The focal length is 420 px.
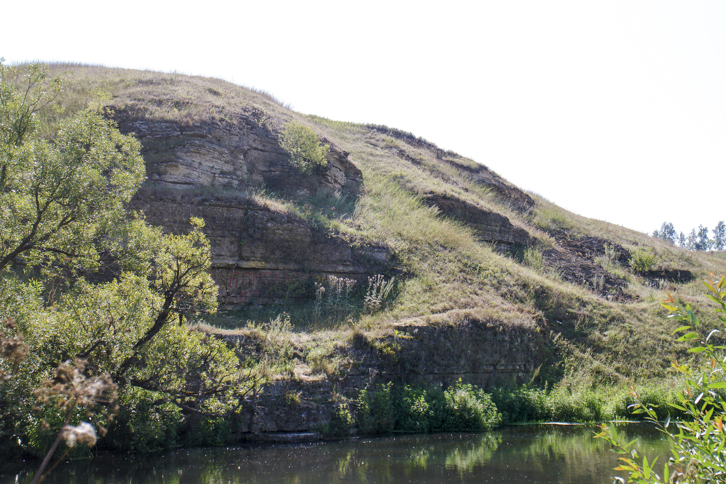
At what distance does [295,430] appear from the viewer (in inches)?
368

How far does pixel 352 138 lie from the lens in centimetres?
3241

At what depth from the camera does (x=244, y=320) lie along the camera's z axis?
41.0 ft

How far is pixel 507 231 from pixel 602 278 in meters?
5.10

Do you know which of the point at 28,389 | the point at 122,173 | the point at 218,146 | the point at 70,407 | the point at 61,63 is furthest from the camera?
the point at 61,63

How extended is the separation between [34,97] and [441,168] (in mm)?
25744

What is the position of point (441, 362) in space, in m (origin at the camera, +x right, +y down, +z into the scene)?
(2.18, 3.38, 11.84)

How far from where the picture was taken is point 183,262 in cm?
819

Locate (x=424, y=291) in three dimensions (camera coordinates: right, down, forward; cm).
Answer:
(216, 174, 1494)

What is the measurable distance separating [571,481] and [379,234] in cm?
1155

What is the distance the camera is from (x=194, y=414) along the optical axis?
8.73 meters

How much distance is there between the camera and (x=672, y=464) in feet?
9.93

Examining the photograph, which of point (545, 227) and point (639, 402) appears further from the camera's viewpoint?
point (545, 227)

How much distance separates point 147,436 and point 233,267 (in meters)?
6.26

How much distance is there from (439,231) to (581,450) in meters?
11.2

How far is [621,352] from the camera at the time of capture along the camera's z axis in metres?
15.0

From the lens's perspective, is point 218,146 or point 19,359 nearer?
point 19,359

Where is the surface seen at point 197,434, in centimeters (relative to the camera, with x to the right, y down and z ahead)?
(-339, 394, 866)

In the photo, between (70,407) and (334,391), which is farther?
(334,391)

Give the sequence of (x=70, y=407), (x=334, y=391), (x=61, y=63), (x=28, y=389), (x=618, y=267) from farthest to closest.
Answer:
(x=61, y=63)
(x=618, y=267)
(x=334, y=391)
(x=28, y=389)
(x=70, y=407)

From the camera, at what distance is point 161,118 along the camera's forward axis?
17.2 meters

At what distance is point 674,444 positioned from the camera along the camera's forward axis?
2791mm

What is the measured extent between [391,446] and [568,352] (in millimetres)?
8363
